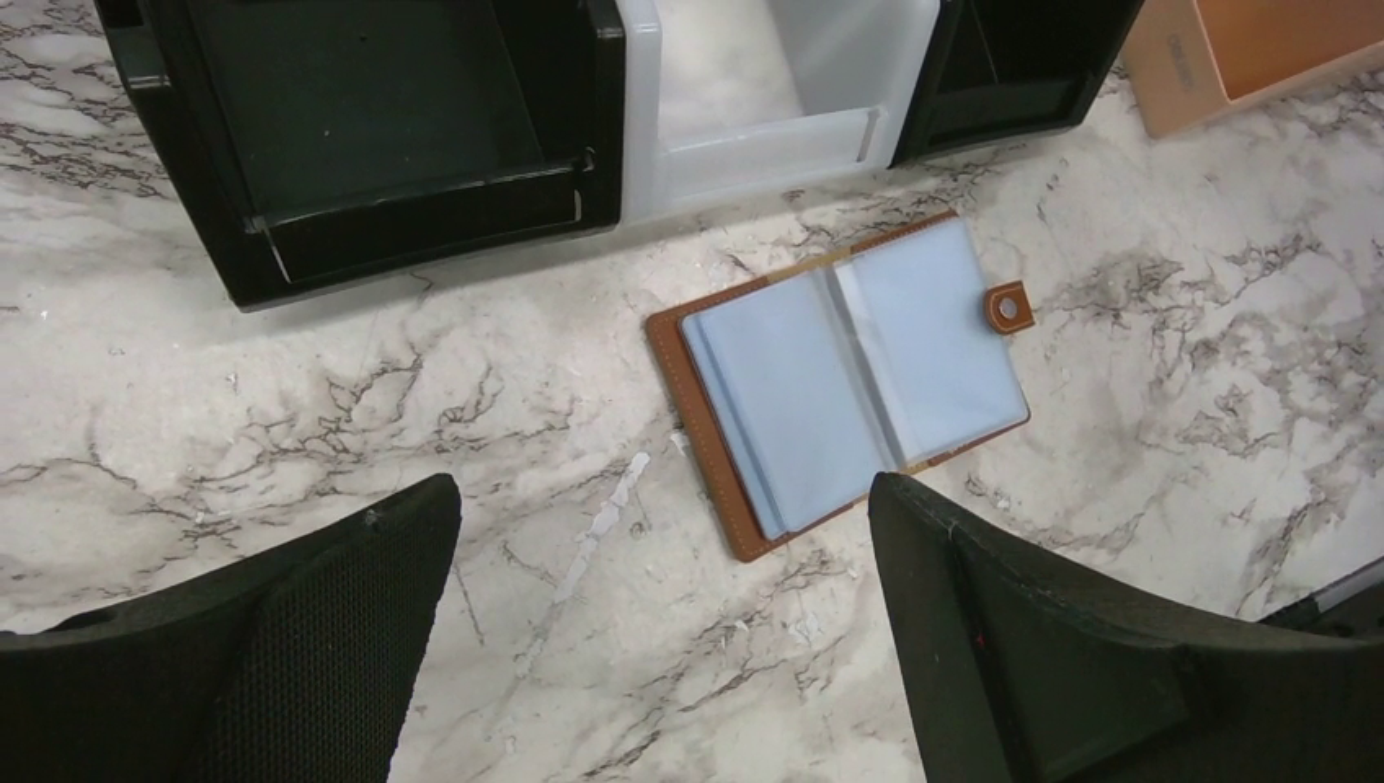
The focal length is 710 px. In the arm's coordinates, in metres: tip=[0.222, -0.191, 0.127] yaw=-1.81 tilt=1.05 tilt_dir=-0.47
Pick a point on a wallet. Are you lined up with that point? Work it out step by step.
Wallet: at (838, 371)
Spot straight below the gripper: (556, 492)
Error right in the image ≈ 0.113 m
Error up in the image ≈ 0.049 m
Image right, in the arm's axes = (cos(yaw), sin(yaw)) = (cos(-1.81), sin(-1.81)) = (-0.237, -0.972)
Image up, in the arm's axes = (-sin(yaw), cos(yaw)) = (0.972, -0.237)
Move = error right * image right + error up * image up = 0.113 * (-0.237, -0.972) + 0.049 * (0.972, -0.237) = (0.021, -0.121) m
Target = tip + move = (0.222, -0.191) + (0.021, -0.121) = (0.243, -0.312) m
Distance to move = sqrt(0.021^2 + (-0.121)^2) = 0.123 m
Lined up (within 0.02 m)? 0.123 >= 0.02, so no
